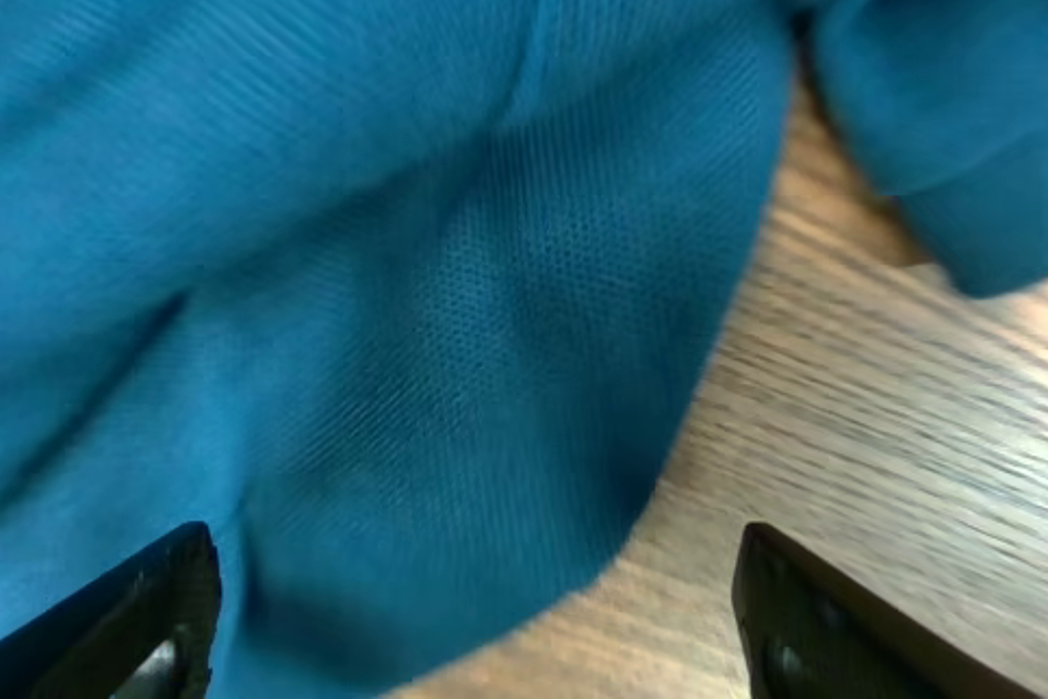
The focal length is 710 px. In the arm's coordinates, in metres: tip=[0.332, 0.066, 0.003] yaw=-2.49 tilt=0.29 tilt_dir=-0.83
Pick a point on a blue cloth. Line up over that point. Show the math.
Blue cloth: at (276, 192)
Where the gripper would land: (478, 518)
Offset right in the picture: about -0.020 m
Offset up in the picture: about 0.049 m
Picture right, in the arm's axes = (cos(yaw), sin(yaw)) = (cos(-2.49), sin(-2.49)) = (-0.795, -0.606)
Picture up, in the arm's axes = (-sin(yaw), cos(yaw)) = (0.606, -0.795)
Move = offset right * picture right + offset up * picture up = -0.020 * (-0.795, -0.606) + 0.049 * (0.606, -0.795) = (0.046, -0.027) m
Goal = tip + move = (0.332, 0.066) + (0.046, -0.027) = (0.378, 0.039) m
Length of the move = sqrt(0.046^2 + (-0.027)^2) = 0.053 m
Lined up to begin with (within 0.02 m)? 0.053 >= 0.02, so no
